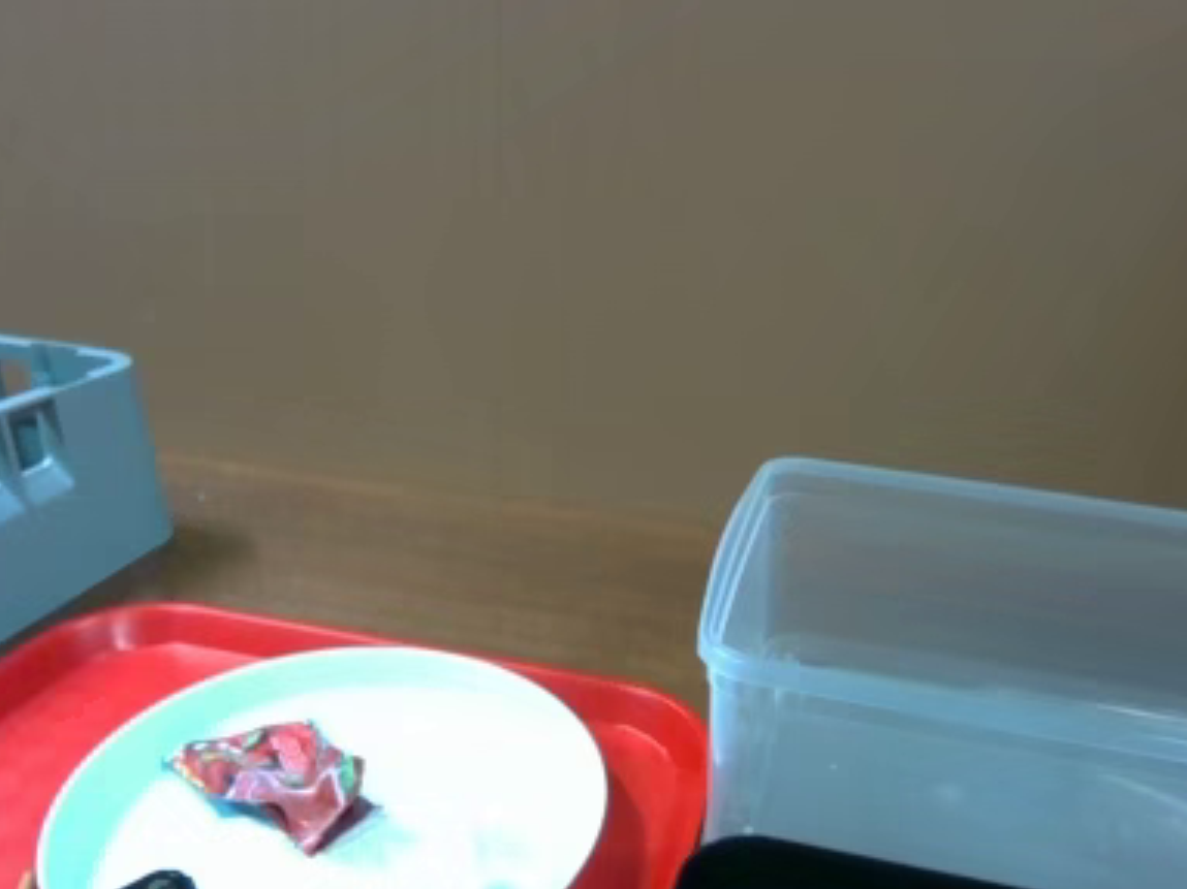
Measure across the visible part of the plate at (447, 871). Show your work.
True size ≈ 17.9 cm
Edges: (73, 776), (577, 867)
Apparent size = sqrt((577 - 73)^2 + (867 - 776)^2) = 512 px
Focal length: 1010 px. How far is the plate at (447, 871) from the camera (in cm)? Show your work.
Distance = focal length * true size / apparent size = 1010 * 17.9 / 512 = 35.3 cm
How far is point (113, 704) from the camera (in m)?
0.418
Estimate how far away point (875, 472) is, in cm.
44.2
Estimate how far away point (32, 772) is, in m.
0.376
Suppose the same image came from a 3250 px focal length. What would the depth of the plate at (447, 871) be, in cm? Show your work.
Distance = focal length * true size / apparent size = 3250 * 17.9 / 512 = 113.6 cm
